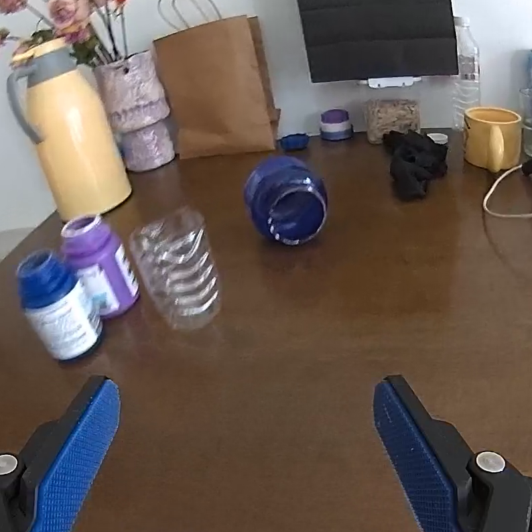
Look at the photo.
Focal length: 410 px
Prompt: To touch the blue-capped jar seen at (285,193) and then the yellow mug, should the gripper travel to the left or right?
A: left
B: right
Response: B

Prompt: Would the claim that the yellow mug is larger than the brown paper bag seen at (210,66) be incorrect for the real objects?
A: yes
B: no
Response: A

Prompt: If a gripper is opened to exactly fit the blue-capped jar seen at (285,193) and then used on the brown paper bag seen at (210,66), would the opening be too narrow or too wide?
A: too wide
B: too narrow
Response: B

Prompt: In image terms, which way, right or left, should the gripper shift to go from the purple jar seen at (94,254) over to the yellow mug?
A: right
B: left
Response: A

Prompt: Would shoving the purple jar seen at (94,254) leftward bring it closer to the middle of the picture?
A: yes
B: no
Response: B

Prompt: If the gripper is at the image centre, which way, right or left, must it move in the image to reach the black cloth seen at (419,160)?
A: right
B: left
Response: A

